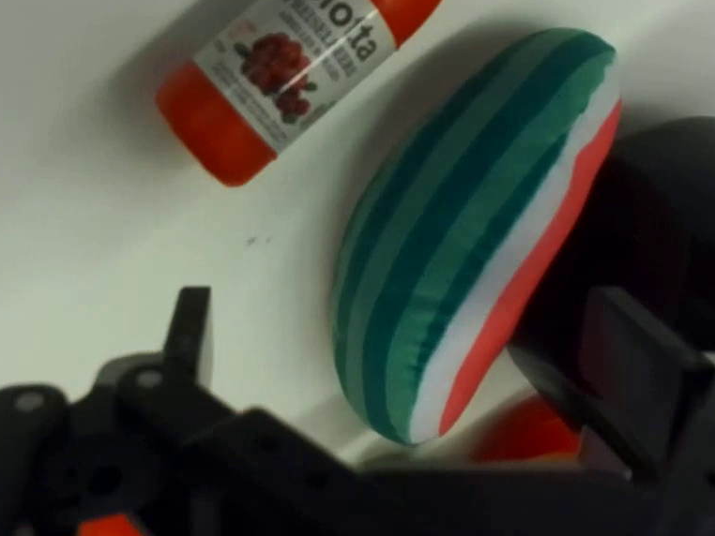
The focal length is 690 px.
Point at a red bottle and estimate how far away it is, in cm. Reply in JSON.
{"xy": [305, 44], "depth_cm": 15.2}
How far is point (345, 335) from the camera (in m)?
0.200
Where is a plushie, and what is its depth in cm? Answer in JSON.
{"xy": [455, 241], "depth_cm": 17.2}
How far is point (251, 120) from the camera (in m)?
0.157
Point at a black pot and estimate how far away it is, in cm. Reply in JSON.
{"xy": [699, 194], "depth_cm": 18.2}
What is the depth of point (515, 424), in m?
0.266
